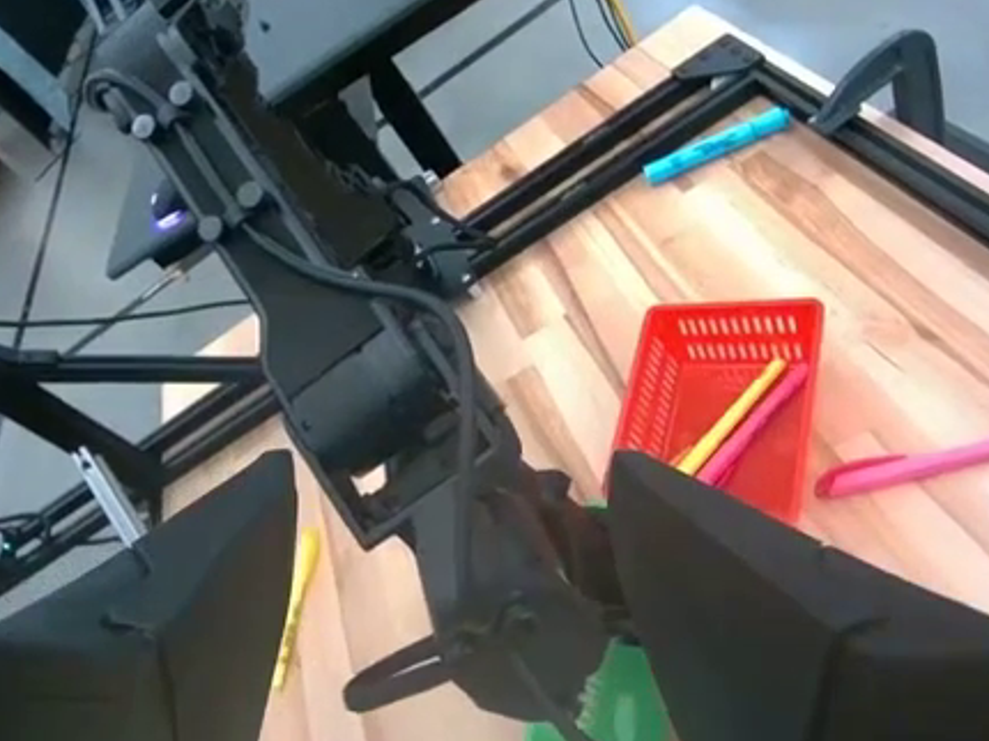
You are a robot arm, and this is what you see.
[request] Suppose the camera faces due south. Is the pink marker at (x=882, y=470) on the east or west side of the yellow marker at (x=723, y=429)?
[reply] west
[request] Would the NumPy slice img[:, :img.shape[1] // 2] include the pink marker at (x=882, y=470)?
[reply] no
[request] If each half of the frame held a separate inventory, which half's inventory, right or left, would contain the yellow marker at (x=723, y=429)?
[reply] right
